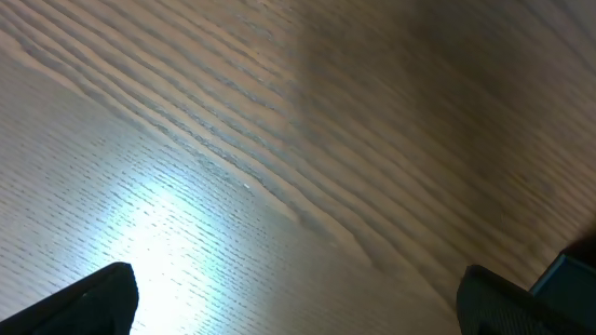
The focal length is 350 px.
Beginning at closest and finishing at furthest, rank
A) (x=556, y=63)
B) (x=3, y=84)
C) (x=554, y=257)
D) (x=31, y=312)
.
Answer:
1. (x=31, y=312)
2. (x=3, y=84)
3. (x=556, y=63)
4. (x=554, y=257)

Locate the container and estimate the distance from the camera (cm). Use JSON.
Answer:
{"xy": [594, 283], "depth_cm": 23.0}

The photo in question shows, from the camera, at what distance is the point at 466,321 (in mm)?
92

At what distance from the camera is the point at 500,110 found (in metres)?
0.234

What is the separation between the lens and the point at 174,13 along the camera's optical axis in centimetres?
20.8

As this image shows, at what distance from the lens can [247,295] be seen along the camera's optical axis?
245mm

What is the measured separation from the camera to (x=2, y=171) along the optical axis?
0.714 feet

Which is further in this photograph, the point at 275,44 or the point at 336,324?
the point at 336,324

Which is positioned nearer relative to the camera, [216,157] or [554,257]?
[216,157]

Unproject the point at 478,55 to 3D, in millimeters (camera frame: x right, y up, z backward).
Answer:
(118, 73, -226)

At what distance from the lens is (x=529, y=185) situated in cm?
24.5

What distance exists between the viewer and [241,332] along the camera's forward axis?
25.0 cm

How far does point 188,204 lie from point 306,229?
80 mm

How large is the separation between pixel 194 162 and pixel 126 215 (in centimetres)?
5.7

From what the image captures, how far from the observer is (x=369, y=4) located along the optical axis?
0.216 m

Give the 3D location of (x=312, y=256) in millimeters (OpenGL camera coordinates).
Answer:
(10, -61, -243)

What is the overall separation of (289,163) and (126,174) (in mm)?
105
